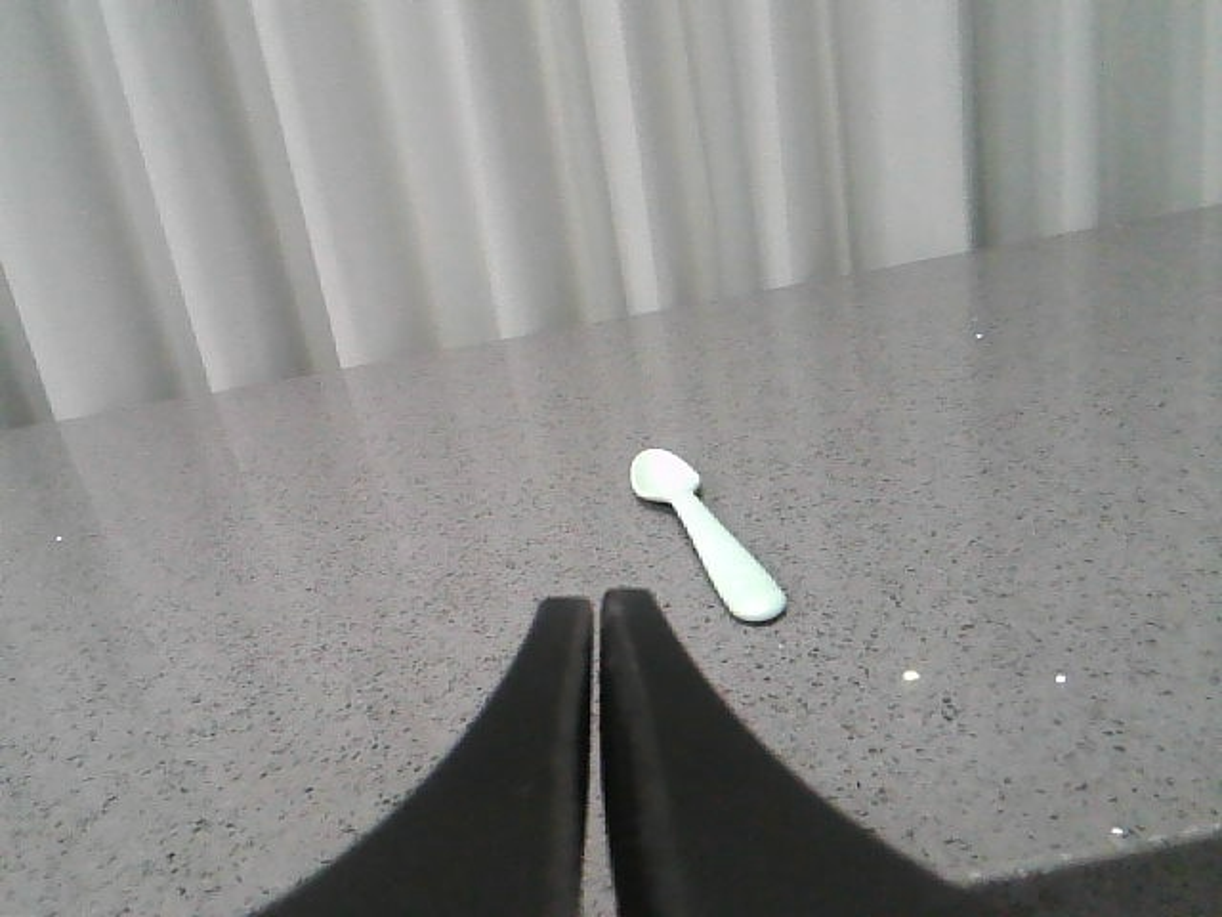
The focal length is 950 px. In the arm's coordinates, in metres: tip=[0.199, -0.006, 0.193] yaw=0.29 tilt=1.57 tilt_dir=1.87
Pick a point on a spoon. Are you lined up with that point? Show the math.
Spoon: pixel (663, 478)
Going straight down, the gripper lands: below the picture
Error right in the picture ≈ 0.022 m
Error up in the picture ≈ 0.328 m
Picture right, in the arm's axes = (cos(yaw), sin(yaw)) = (cos(0.29), sin(0.29)) = (0.958, 0.286)
Picture up, in the arm's axes = (-sin(yaw), cos(yaw)) = (-0.286, 0.958)
Move = error right × picture right + error up × picture up = 0.022 × (0.958, 0.286) + 0.328 × (-0.286, 0.958) = (-0.073, 0.321) m
New position = tip + move = (0.199, -0.006) + (-0.073, 0.321) = (0.126, 0.315) m
Distance to move = √((-0.073)² + 0.321²) = 0.329 m
Lined up (within 0.02 m)? 0.329 ≥ 0.02, so no
